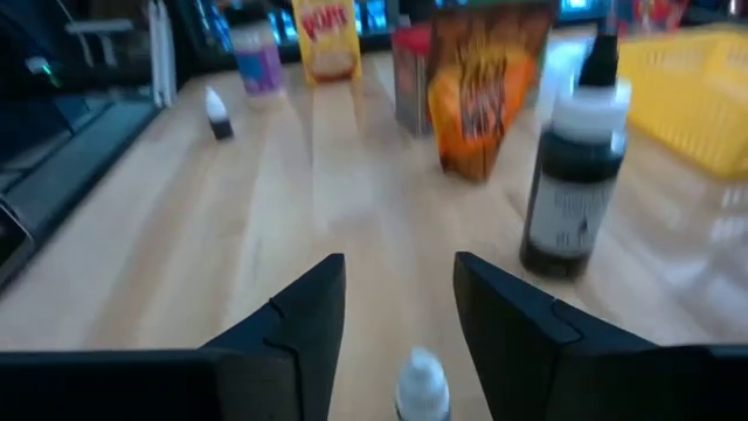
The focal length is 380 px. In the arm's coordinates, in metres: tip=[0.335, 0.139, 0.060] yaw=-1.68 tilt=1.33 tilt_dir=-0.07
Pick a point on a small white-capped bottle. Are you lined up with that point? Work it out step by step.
Small white-capped bottle: at (422, 393)
Where the gripper would land if lowered vertically: (425, 406)
Gap right in the image ≈ 0.000 m
Gap up in the image ≈ -0.016 m (measured parallel to the ground, though from here the point appears above the landing spot)
Image right, in the arm's axes = (cos(yaw), sin(yaw)) = (cos(-1.68), sin(-1.68)) = (-0.109, -0.994)
Image up, in the arm's axes = (-sin(yaw), cos(yaw)) = (0.994, -0.109)
Move = gap right × image right + gap up × image up = 0.000 × (-0.109, -0.994) + (-0.016) × (0.994, -0.109) = (-0.016, 0.002) m
New position = tip + move = (0.335, 0.139) + (-0.016, 0.002) = (0.319, 0.141) m
Distance to move = √((-0.016)² + 0.002²) = 0.016 m
Lined up (within 0.02 m)? 0.016 < 0.02, so yes
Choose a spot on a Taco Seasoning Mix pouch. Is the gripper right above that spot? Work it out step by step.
Taco Seasoning Mix pouch: at (486, 39)
Where the gripper would land if lowered vertically: (425, 406)
Gap right in the image ≈ 0.061 m
Gap up in the image ≈ 0.165 m
Image right, in the arm's axes = (cos(yaw), sin(yaw)) = (cos(-1.68), sin(-1.68)) = (-0.109, -0.994)
Image up, in the arm's axes = (-sin(yaw), cos(yaw)) = (0.994, -0.109)
Move = gap right × image right + gap up × image up = 0.061 × (-0.109, -0.994) + 0.165 × (0.994, -0.109) = (0.157, -0.079) m
New position = tip + move = (0.335, 0.139) + (0.157, -0.079) = (0.492, 0.060) m
Distance to move = √(0.157² + (-0.079)²) = 0.176 m
Lined up (within 0.02 m)? 0.176 ≥ 0.02, so no
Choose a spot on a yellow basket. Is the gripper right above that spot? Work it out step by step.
Yellow basket: at (694, 59)
Where the gripper would land if lowered vertically: (425, 406)
Gap right in the image ≈ 0.272 m
Gap up in the image ≈ 0.273 m
Image right, in the arm's axes = (cos(yaw), sin(yaw)) = (cos(-1.68), sin(-1.68)) = (-0.109, -0.994)
Image up, in the arm's axes = (-sin(yaw), cos(yaw)) = (0.994, -0.109)
Move = gap right × image right + gap up × image up = 0.272 × (-0.109, -0.994) + 0.273 × (0.994, -0.109) = (0.242, -0.300) m
New position = tip + move = (0.335, 0.139) + (0.242, -0.300) = (0.577, -0.161) m
Distance to move = √(0.242² + (-0.300)²) = 0.385 m
Lined up (within 0.02 m)? 0.385 ≥ 0.02, so no
